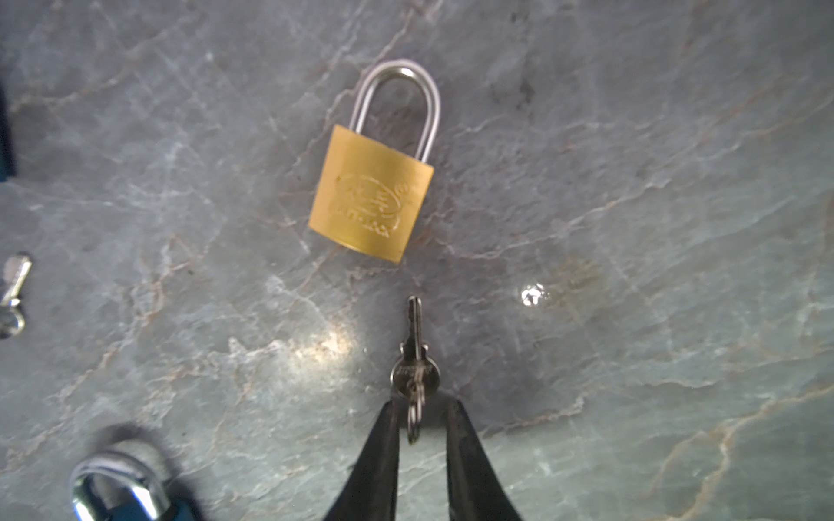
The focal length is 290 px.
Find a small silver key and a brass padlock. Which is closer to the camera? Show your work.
Small silver key: pixel (415, 375), depth ≈ 9.1 cm
Brass padlock: pixel (375, 181), depth ≈ 6.7 cm
Depths: 6.7 < 9.1
Answer: brass padlock
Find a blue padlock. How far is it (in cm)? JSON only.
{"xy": [117, 465], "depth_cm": 9.6}
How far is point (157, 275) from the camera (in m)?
0.087
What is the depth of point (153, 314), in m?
0.091
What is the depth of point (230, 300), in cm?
8.9
